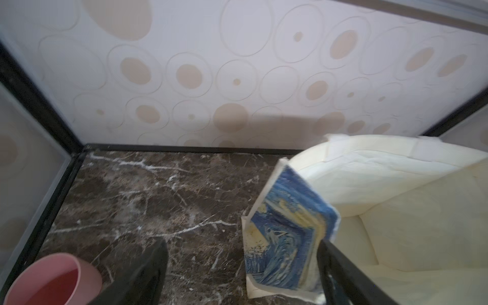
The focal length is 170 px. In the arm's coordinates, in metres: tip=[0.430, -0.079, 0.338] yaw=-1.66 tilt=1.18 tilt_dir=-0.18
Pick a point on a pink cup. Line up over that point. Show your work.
Pink cup: at (52, 279)
Where the gripper would land: (209, 289)
Gap right in the image ≈ -0.248 m
Gap up in the image ≈ 0.007 m
Image right, in the arm's axes = (cos(yaw), sin(yaw)) = (cos(-1.66), sin(-1.66)) = (-0.089, -0.996)
Image up, in the arm's axes = (-sin(yaw), cos(yaw)) = (0.996, -0.089)
Move = gap right × image right + gap up × image up = -0.248 × (-0.089, -0.996) + 0.007 × (0.996, -0.089) = (0.029, 0.246) m
Goal = tip + move = (0.430, -0.079) + (0.029, 0.246) = (0.459, 0.167) m
Length of the move = √(0.029² + 0.246²) = 0.248 m
Lined up before moving (within 0.02 m)? 0.248 ≥ 0.02, so no
